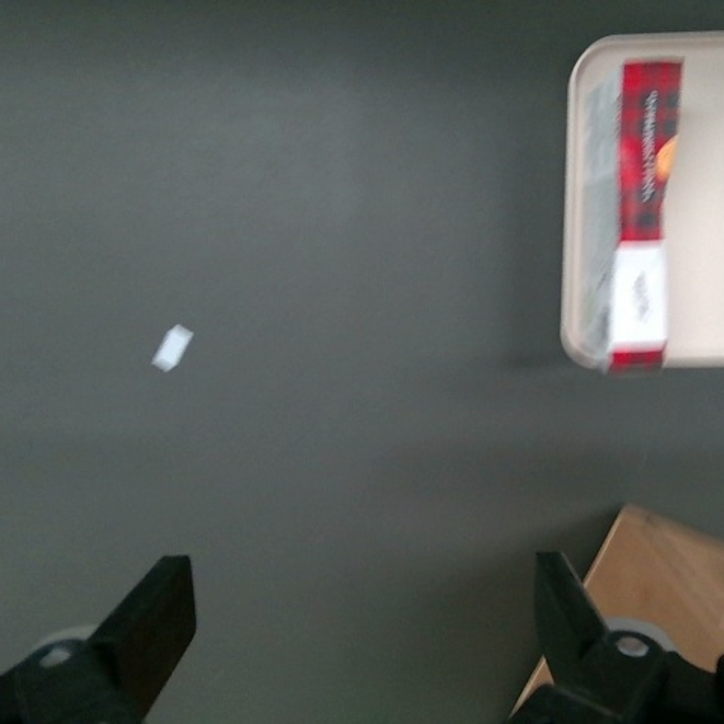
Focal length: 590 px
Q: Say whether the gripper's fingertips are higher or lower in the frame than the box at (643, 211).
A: Lower
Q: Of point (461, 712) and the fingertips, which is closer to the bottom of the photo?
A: Point (461, 712)
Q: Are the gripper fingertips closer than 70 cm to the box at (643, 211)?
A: Yes
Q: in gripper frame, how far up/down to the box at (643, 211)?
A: Up: 12.2 cm
